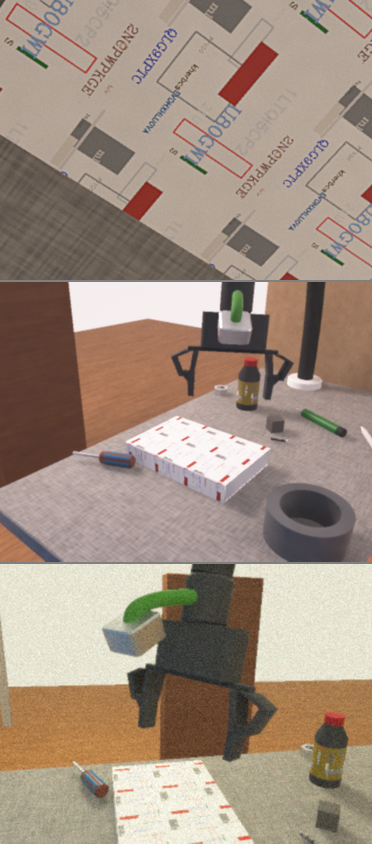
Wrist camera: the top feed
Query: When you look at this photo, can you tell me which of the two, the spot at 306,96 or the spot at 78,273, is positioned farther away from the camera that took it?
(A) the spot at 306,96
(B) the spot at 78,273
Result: (B)
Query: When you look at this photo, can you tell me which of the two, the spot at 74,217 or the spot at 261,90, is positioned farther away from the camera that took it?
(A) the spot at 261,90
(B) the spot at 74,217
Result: (B)
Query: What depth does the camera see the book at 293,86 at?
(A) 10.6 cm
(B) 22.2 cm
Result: (B)
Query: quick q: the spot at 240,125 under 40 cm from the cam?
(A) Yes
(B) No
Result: (A)
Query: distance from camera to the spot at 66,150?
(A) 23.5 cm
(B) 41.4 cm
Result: (A)
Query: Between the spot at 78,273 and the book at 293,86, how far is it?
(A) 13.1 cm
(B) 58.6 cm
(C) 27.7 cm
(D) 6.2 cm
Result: (A)
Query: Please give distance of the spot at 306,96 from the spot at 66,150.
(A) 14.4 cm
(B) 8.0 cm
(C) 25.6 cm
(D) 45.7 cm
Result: (B)
